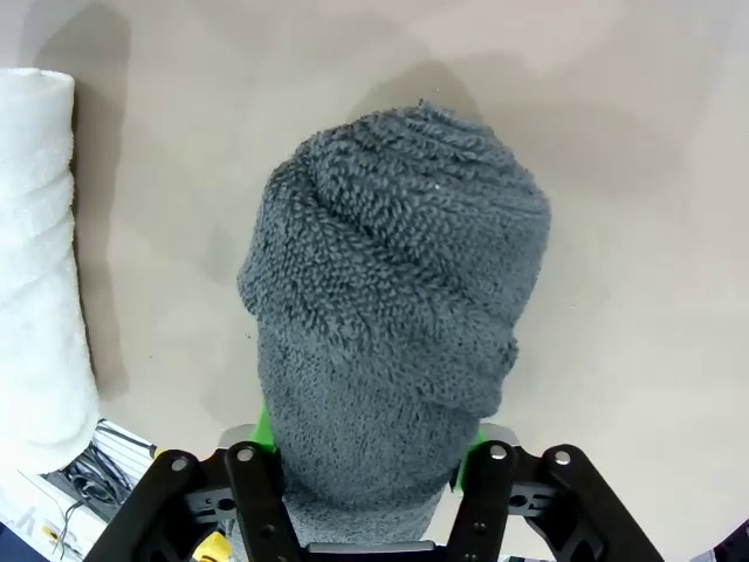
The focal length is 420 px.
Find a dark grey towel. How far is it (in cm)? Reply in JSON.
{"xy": [397, 327], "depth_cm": 8.3}
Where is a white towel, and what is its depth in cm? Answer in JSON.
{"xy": [42, 246], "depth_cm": 13.7}
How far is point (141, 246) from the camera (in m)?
0.164
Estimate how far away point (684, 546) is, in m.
0.221
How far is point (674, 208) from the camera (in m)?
0.120
